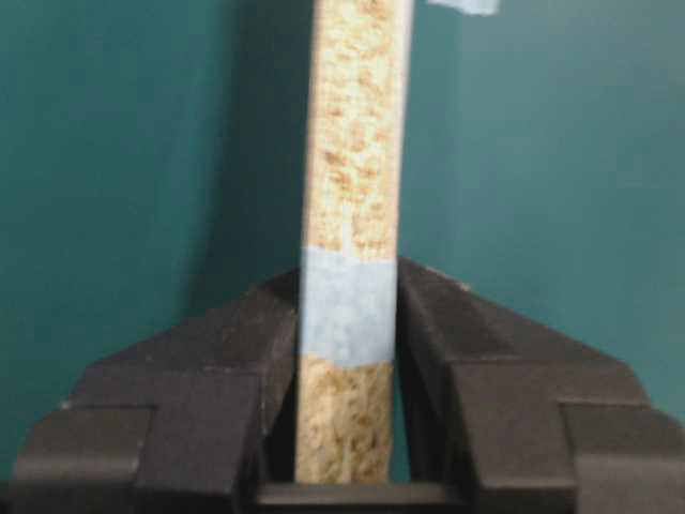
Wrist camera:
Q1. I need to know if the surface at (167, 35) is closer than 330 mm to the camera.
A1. yep

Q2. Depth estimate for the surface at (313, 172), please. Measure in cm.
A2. About 11.2 cm from the camera.

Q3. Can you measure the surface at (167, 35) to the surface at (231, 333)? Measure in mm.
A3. 131 mm

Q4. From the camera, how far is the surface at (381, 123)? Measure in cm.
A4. 11.7 cm or so.

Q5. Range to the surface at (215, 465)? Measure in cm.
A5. Depth: 6.5 cm.

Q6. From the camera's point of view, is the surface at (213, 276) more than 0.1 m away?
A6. yep

